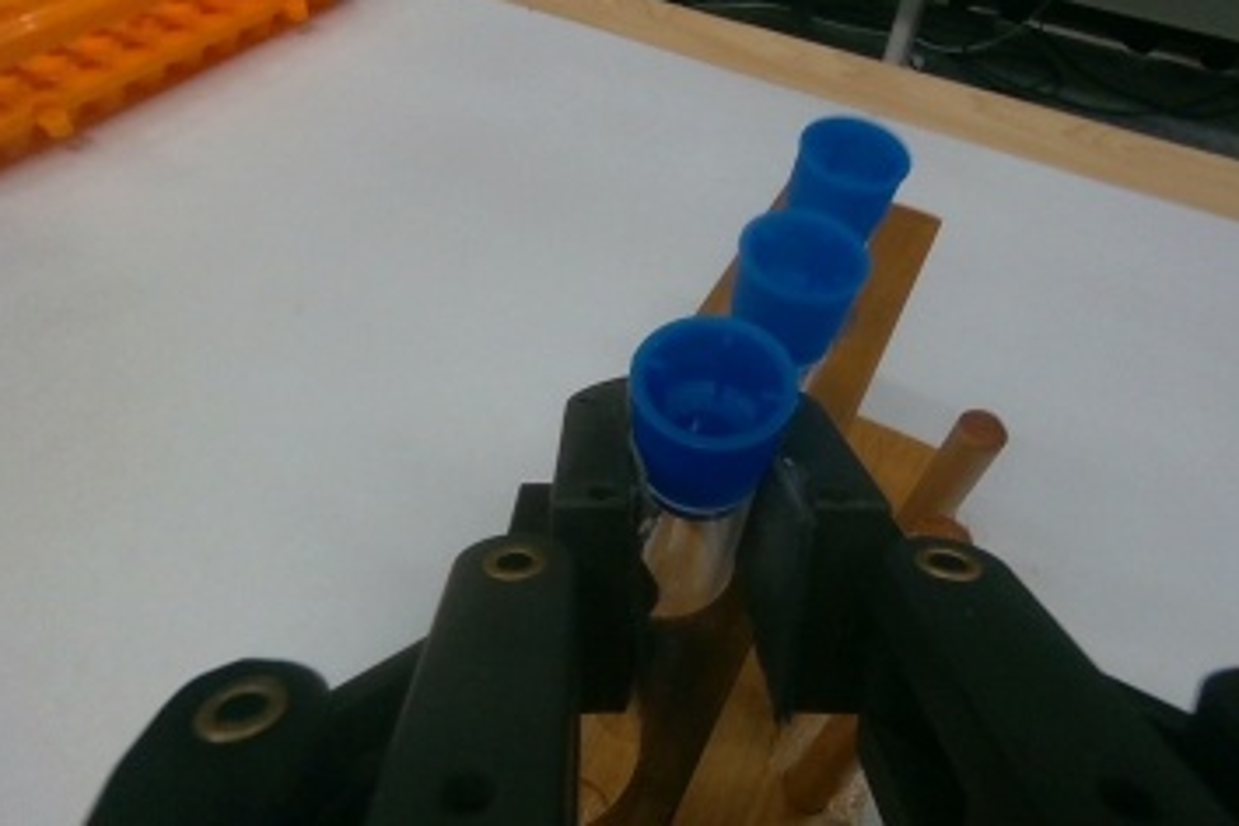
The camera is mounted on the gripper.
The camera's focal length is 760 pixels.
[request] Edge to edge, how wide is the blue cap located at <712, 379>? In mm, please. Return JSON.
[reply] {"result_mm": 16}
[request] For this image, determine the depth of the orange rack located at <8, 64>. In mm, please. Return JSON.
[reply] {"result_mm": 296}
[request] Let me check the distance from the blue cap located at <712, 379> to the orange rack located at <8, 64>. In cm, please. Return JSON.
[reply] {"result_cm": 35.1}
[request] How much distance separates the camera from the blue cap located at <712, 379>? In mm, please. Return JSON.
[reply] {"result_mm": 84}
